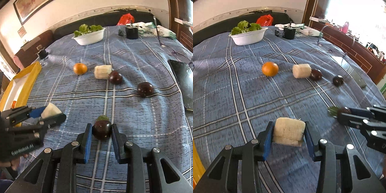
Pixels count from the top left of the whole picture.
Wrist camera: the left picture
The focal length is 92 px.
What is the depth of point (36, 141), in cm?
8.2
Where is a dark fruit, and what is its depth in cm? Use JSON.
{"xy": [102, 129], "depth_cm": 11.2}
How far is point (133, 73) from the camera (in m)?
0.187
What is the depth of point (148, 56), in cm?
20.9
